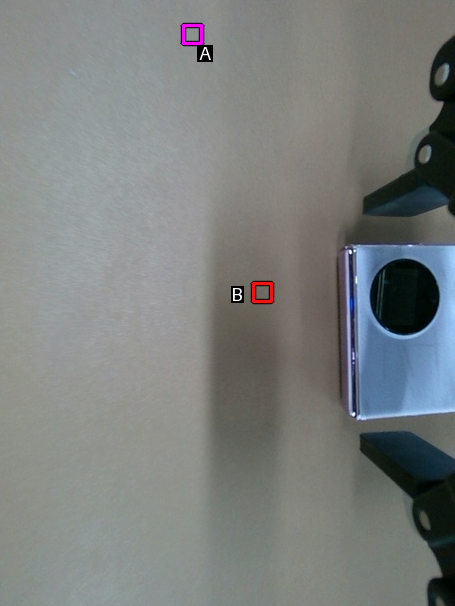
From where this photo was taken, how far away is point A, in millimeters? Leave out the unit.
156

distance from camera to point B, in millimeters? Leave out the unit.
161

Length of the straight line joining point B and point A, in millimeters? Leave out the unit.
115

